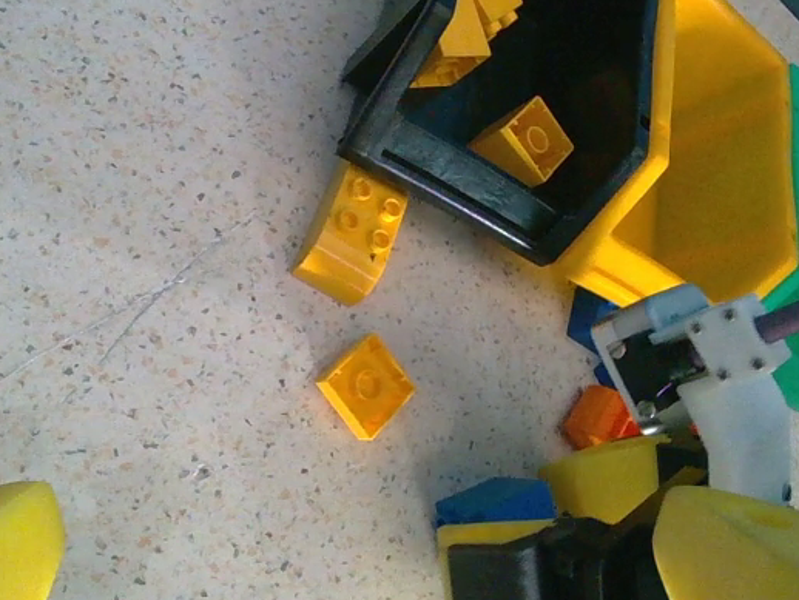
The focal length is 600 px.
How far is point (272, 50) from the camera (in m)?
0.270
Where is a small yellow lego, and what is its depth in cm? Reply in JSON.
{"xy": [525, 142], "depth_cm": 27.9}
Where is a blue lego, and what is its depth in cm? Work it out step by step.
Pixel: (497, 500)
Edge pixels: (437, 504), (551, 496)
Size in the image = √((551 - 437)² + (504 - 496)²) = 114 px
True size ≈ 4.8 cm
Depth = focal length × true size / size in the image = 600 × 4.8 / 114 = 25.3 cm
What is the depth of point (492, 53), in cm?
34.0
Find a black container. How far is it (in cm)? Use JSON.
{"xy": [576, 50], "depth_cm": 32.1}
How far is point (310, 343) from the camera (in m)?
0.249
